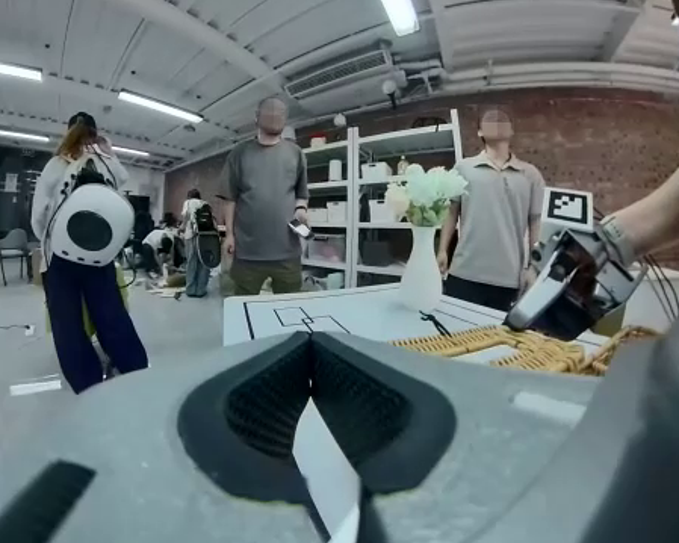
Estimate the distance between the camera and the spot at pixel (239, 306).

About 1.7ft.

Distance of the spot at pixel (354, 195) from the lens?

Its depth is about 7.2ft.

the depth at the spot at pixel (279, 260)?

4.2ft, roughly.

The spot at pixel (230, 191) — depth?

Somewhere near 3.9ft.

Let me know the depth of the spot at pixel (421, 298).

Depth: 1.8ft.

Tell me if the spot at pixel (162, 132) is farther away than the spot at pixel (325, 74). Write 1 for yes and 0 for no.

1

Distance, the spot at pixel (162, 132) to the spot at pixel (354, 195)?

14.9ft or so.

